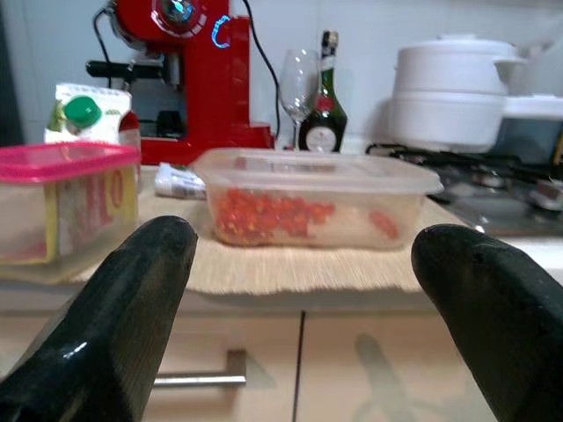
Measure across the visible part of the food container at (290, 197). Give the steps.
Actual size ~ 15.7 cm
Opposite edges: (208, 196), (421, 201)
Apparent size = sqrt((421 - 208)**2 + (201 - 196)**2) = 213 px
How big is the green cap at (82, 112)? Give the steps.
Actual size ~ 2.8 cm
Opposite edges: (72, 100), (93, 124)
Apparent size = sqrt((93 - 72)**2 + (124 - 100)**2) = 32 px
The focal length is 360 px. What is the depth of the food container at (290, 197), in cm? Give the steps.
Distance = focal length * actual size / apparent size = 360 * 15.7 / 213 = 26.5 cm
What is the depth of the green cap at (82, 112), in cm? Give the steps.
Distance = focal length * actual size / apparent size = 360 * 2.8 / 32 = 31.5 cm
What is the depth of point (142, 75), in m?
0.610
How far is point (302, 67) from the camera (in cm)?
64.8
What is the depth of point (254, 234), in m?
0.263
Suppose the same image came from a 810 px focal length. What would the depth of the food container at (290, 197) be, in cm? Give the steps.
Distance = focal length * actual size / apparent size = 810 * 15.7 / 213 = 59.7 cm
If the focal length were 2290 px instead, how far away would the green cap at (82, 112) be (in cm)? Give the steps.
Distance = focal length * actual size / apparent size = 2290 * 2.8 / 32 = 200.4 cm
